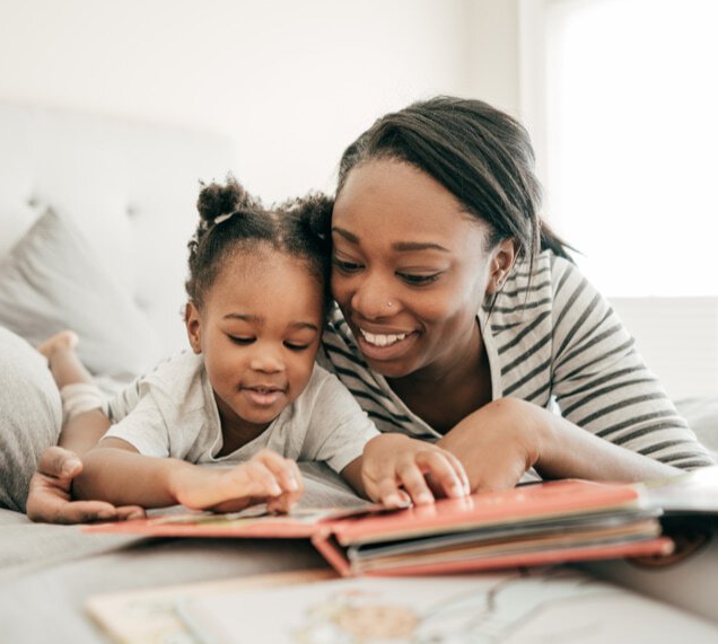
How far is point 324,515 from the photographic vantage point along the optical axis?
0.62 meters

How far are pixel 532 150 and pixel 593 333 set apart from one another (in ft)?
0.88

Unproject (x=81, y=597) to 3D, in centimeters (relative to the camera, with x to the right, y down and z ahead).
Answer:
(-17, 17, 51)

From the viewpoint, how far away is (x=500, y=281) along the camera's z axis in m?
1.18

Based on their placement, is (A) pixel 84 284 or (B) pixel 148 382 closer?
(B) pixel 148 382

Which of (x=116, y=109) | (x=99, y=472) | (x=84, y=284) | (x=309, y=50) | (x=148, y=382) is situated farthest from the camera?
(x=309, y=50)

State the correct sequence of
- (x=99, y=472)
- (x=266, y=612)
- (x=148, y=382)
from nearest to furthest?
(x=266, y=612)
(x=99, y=472)
(x=148, y=382)

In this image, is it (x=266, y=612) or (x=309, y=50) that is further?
(x=309, y=50)

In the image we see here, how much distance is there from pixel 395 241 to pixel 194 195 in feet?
4.44

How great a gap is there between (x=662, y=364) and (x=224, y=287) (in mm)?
2018

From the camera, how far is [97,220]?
6.83 ft

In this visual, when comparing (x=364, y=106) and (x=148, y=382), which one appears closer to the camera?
(x=148, y=382)

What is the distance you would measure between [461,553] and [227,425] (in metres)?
0.71

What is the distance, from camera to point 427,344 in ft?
3.55

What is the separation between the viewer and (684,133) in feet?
8.78

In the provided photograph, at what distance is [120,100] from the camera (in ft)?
7.88

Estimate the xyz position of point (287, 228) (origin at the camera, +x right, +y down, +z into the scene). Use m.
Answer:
(-0.10, -0.13, 1.17)

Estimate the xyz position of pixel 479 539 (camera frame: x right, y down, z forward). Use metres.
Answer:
(0.07, 0.13, 0.52)

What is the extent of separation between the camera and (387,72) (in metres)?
3.03

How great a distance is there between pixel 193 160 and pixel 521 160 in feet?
4.40

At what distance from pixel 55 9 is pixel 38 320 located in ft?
3.26

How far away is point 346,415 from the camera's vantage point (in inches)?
44.4

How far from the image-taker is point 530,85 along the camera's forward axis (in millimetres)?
3127
